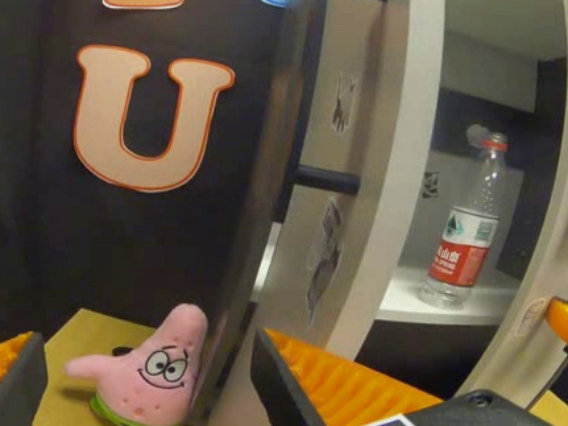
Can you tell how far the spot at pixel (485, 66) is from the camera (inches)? About 27.2 in.
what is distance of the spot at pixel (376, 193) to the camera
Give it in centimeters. About 16.3 cm.
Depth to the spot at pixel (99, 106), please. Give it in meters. About 0.747 m.
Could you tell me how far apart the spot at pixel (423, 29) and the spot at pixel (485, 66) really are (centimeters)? About 67.6 cm.
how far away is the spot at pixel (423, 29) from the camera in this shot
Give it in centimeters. About 14.4 cm.
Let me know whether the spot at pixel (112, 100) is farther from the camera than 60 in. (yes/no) No.
